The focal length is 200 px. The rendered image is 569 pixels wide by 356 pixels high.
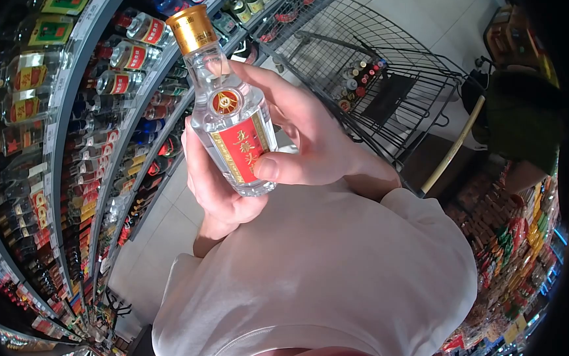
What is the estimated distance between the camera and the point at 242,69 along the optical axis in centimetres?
12.6

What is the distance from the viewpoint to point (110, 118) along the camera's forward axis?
504 millimetres

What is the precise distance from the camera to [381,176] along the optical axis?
0.29 m

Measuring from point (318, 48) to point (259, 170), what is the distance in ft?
3.15

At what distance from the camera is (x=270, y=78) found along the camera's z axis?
135 millimetres

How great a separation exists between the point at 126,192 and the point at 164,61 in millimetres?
918

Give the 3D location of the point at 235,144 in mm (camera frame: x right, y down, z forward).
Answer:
(-31, -21, 124)

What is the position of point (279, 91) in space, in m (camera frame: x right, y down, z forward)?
(-0.003, -0.065, 0.142)

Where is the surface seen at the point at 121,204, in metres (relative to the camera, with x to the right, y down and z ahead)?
(-1.077, 0.171, 1.007)

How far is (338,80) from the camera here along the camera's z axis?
89.0 centimetres

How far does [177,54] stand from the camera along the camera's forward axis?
0.51 m

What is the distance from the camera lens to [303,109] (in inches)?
6.13

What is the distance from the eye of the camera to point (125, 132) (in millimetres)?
582

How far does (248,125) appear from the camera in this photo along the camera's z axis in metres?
0.12

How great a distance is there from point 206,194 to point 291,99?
0.11 metres

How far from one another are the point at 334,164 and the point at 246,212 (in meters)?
0.10
